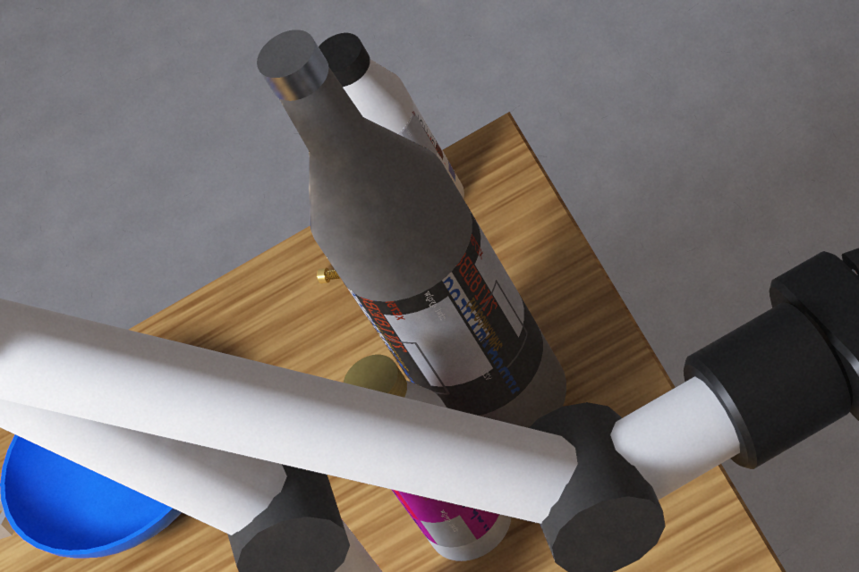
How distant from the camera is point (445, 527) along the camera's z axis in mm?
1284

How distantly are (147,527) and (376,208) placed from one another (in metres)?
0.27

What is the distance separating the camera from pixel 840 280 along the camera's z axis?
3.749 ft

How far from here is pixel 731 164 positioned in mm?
2475

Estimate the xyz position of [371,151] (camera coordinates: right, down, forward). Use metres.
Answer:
(-0.028, -0.066, 1.188)

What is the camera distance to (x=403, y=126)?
1.40 metres

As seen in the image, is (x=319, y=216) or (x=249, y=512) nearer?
(x=249, y=512)

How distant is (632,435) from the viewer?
1114 millimetres

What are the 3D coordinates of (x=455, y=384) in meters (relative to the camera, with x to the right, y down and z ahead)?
(0.014, 0.053, 1.292)

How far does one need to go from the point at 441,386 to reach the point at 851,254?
0.25 m

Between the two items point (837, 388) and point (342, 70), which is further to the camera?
point (342, 70)

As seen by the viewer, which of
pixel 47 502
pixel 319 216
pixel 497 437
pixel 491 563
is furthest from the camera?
pixel 47 502

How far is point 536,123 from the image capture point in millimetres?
2613

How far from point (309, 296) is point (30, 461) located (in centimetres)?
19.4

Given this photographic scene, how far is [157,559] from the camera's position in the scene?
4.567ft

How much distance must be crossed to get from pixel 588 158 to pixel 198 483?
1497 millimetres

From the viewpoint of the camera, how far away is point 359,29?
2.81 m

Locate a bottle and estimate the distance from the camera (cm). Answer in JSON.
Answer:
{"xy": [412, 250], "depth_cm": 121.0}
